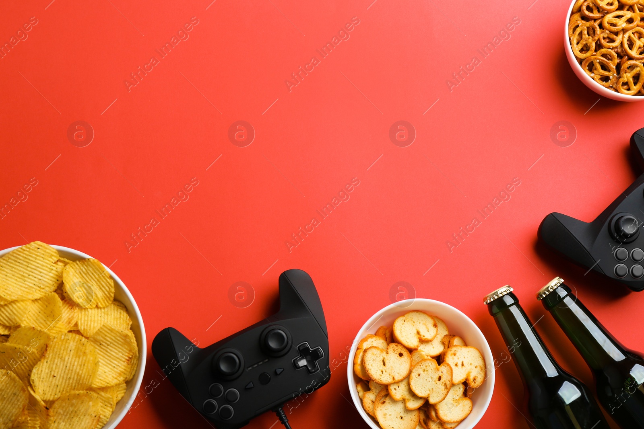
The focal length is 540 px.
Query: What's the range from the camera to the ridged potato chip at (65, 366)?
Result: 43.8 cm.
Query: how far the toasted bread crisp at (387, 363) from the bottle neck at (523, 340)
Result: 13.2 cm.
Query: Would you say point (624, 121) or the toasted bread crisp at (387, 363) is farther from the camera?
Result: Point (624, 121).
